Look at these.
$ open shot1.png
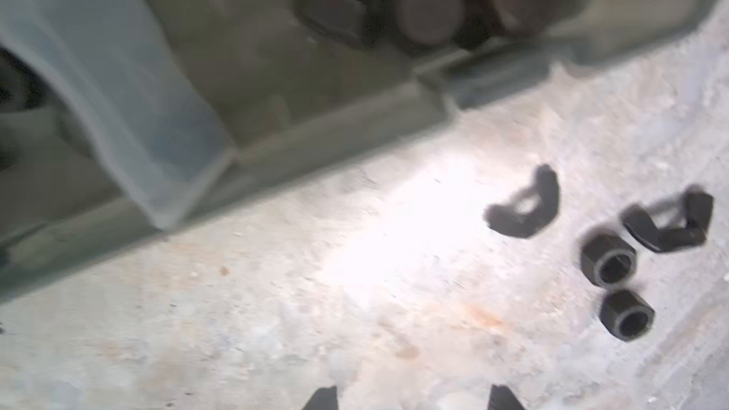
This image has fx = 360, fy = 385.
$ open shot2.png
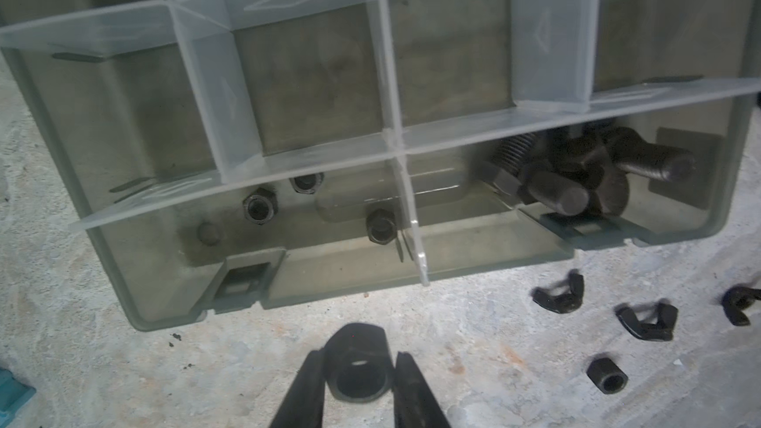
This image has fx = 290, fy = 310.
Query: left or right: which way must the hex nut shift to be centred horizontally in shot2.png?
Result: right
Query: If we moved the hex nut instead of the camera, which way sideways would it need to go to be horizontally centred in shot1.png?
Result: left
